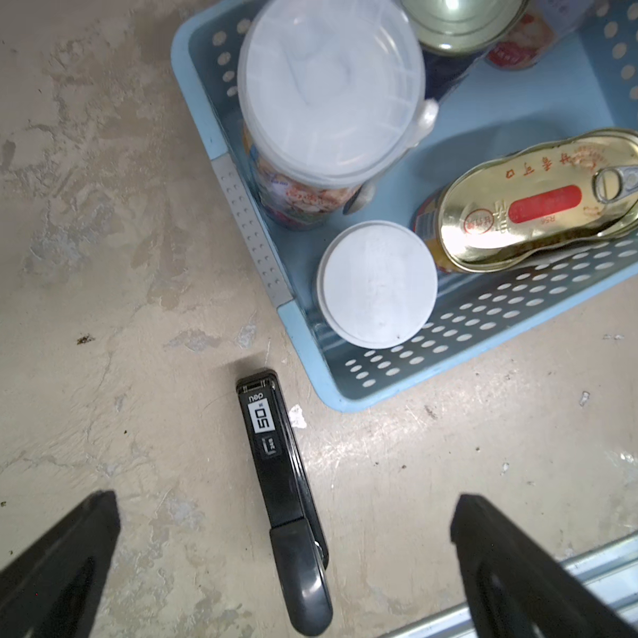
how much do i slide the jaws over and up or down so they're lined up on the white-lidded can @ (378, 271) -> right 4.7 cm; up 1.9 cm
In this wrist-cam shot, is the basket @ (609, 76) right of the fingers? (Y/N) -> Y
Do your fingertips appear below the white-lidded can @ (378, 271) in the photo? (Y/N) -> Y
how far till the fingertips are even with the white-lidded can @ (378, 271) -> 11.8 cm
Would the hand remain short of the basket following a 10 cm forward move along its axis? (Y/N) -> Y
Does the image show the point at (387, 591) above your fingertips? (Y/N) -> N
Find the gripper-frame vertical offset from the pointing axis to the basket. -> up 11.3 cm
